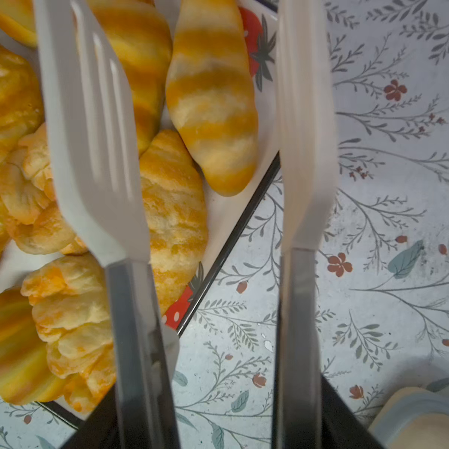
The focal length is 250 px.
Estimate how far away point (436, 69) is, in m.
0.178
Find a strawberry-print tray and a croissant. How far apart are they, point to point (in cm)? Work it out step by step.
Strawberry-print tray: at (231, 211), depth ≈ 19.9 cm
Croissant: at (208, 88), depth ≈ 15.8 cm
Difference across the image ≈ 7.3 cm
Depth difference = 19.9 - 15.8 = 4.1 cm
Straight-line distance = √(difference across the image² + depth difference²) = √(7.3² + 4.1²) = 8.4 cm
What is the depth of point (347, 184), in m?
0.193
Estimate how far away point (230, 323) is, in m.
0.215
